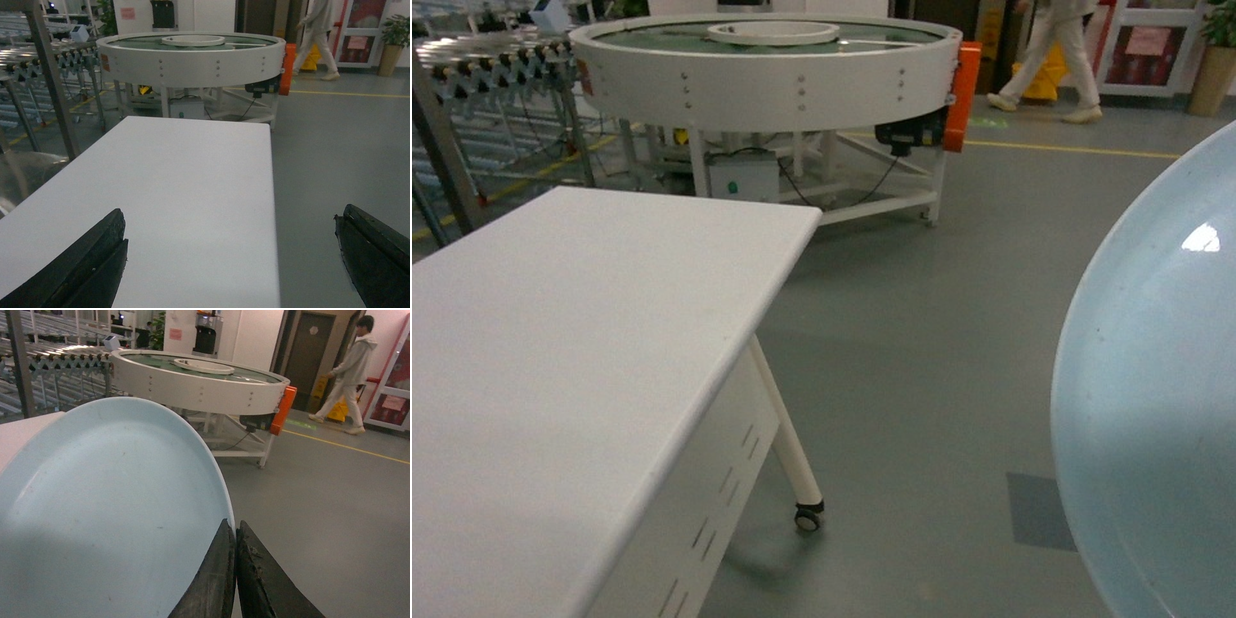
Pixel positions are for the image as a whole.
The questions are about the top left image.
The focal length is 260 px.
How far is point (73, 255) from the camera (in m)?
0.073
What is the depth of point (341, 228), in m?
0.099
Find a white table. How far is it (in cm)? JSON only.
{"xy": [193, 193], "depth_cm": 53.0}
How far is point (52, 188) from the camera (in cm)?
54.6
